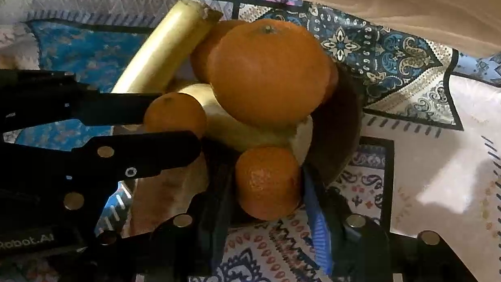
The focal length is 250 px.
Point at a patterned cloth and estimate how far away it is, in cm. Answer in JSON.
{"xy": [462, 154], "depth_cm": 15.4}
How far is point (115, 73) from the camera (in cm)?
25.5
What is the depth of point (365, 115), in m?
0.191
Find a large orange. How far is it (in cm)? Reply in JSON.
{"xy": [269, 69], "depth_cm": 11.0}
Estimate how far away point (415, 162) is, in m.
0.156
